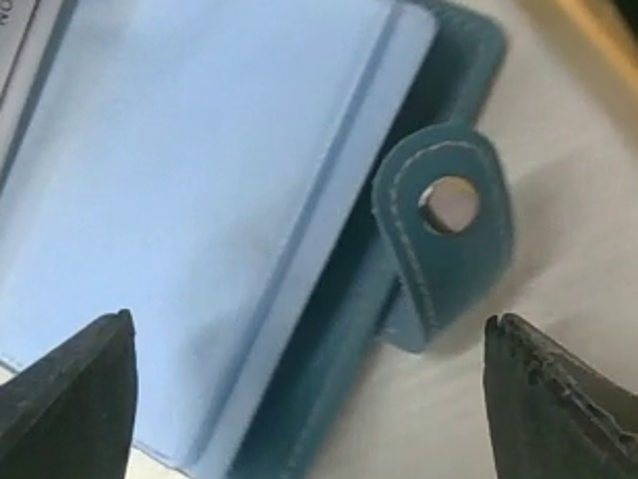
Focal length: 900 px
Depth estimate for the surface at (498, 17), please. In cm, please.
roughly 16.7 centimeters
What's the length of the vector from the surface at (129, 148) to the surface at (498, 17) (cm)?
roughly 7.4 centimeters
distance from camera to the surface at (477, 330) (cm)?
roughly 17.1 centimeters
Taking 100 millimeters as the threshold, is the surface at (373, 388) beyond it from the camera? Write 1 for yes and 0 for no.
1
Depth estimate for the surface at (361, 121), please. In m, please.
roughly 0.160 meters
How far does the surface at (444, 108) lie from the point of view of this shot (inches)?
roughly 6.6 inches
